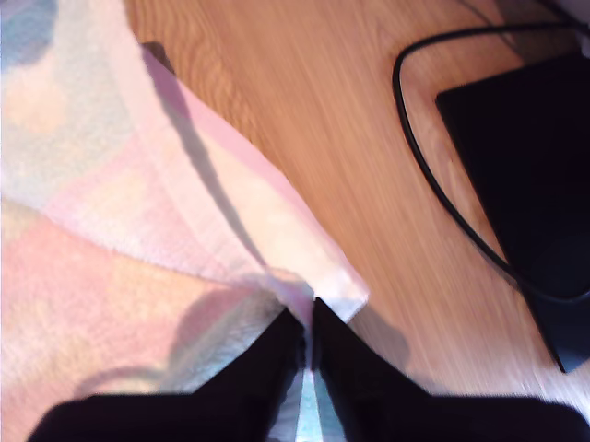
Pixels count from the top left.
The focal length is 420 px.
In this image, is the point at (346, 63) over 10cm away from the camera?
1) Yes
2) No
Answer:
1)
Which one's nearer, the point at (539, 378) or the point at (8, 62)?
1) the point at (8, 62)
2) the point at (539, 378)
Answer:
1)
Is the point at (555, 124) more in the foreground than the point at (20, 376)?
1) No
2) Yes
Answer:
1)
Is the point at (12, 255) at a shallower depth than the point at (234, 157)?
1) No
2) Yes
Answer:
2)
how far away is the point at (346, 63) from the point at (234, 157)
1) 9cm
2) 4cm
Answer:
1)
